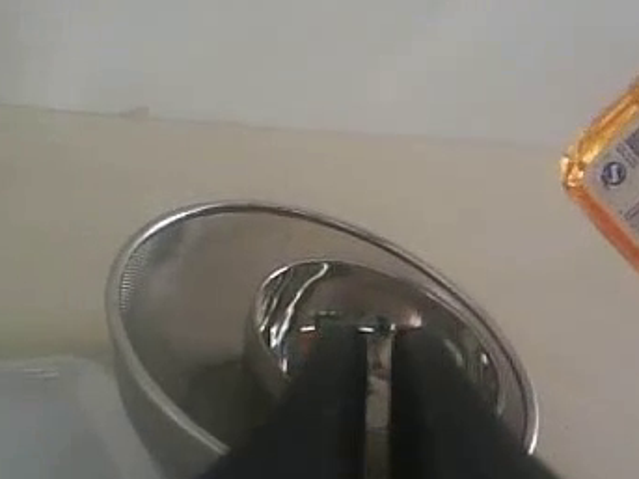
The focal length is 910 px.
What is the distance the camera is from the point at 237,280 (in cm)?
52.6

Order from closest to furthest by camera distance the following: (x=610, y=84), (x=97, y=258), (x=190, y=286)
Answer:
1. (x=190, y=286)
2. (x=97, y=258)
3. (x=610, y=84)

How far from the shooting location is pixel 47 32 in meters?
0.673

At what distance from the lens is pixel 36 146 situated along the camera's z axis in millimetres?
668

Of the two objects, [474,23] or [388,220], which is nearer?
[388,220]

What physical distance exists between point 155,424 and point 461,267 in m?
0.387

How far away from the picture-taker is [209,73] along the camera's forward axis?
755mm

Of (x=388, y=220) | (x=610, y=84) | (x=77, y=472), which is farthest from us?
(x=610, y=84)

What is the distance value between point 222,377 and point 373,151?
0.409 metres

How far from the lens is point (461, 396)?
0.314 ft

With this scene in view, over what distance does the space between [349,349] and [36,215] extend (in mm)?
524

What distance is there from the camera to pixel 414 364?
104 millimetres

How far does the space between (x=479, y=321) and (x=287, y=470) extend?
44.5 centimetres

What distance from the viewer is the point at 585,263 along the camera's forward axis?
32.39 inches

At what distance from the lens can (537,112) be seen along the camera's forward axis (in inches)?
38.20

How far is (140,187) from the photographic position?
0.668m

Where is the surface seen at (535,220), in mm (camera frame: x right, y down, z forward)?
(206, -17, 863)

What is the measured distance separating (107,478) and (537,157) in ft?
2.292

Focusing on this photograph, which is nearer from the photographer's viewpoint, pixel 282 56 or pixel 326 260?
pixel 326 260

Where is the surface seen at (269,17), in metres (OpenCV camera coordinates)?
(-0.041, -0.181, 0.743)

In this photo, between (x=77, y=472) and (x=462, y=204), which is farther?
(x=462, y=204)

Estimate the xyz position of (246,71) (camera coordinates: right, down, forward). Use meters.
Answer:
(-0.061, -0.141, 0.769)

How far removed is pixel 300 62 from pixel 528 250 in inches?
10.20
